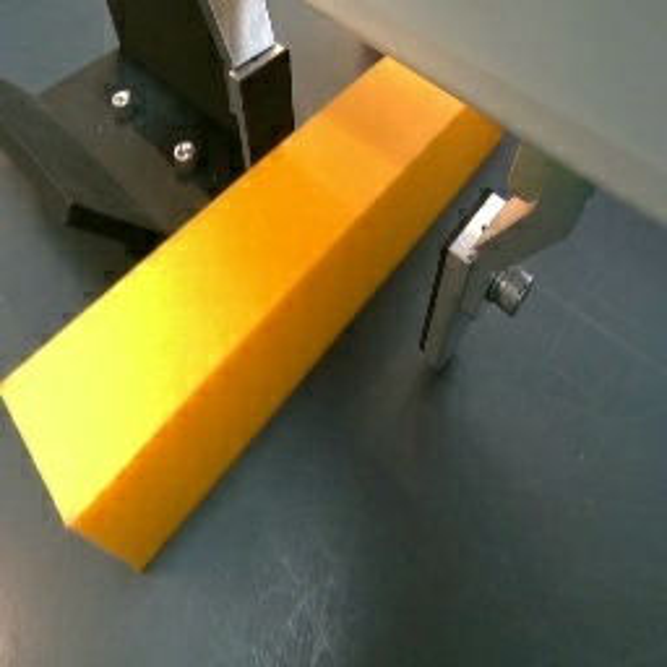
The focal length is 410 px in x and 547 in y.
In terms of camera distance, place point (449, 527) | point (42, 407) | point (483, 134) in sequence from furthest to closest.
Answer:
point (483, 134) → point (449, 527) → point (42, 407)

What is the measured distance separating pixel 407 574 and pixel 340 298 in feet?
0.21

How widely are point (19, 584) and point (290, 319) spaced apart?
0.09m

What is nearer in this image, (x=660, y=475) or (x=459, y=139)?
(x=660, y=475)

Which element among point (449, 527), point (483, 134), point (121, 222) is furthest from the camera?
point (483, 134)

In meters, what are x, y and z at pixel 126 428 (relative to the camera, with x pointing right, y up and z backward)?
(-0.045, -0.016, -0.091)

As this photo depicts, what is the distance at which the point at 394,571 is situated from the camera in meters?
0.11

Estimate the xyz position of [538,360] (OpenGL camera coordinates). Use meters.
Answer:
(0.073, -0.007, -0.139)

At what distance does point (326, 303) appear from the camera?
0.416ft

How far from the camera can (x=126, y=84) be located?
21.0cm

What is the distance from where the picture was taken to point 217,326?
4.06 inches

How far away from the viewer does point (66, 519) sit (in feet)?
0.27

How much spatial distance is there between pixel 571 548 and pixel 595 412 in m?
0.04

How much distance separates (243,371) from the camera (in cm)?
10.7

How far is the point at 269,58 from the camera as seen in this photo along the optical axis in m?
0.14

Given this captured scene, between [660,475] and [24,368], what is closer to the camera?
[24,368]

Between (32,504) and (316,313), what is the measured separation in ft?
0.32

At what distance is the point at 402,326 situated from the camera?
147mm

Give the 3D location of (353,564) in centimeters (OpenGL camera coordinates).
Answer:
(0.7, -4.8, -11.2)

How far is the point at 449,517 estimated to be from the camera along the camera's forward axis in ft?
0.38

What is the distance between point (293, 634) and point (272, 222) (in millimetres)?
85

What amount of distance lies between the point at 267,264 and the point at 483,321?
0.08 metres
